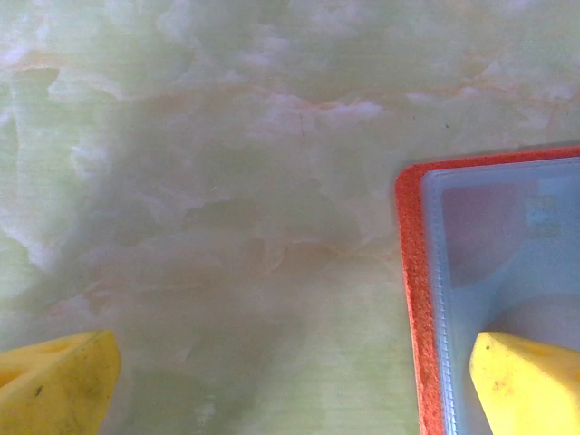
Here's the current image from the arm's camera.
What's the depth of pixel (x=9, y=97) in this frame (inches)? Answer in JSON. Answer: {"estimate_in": 4.5}
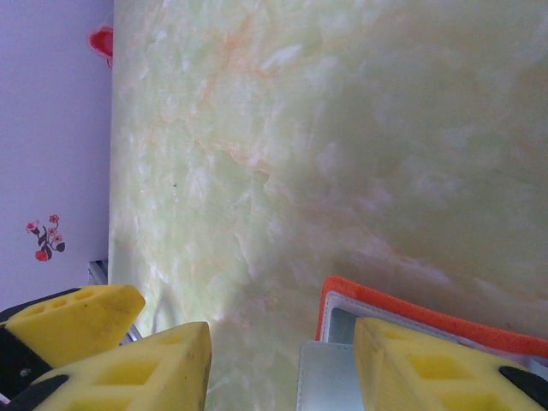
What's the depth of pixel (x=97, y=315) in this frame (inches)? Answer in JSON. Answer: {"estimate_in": 7.2}
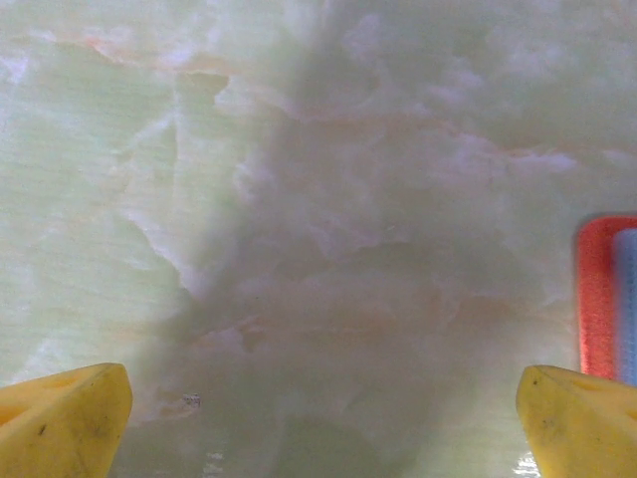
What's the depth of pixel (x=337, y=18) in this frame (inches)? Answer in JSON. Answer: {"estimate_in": 4.5}
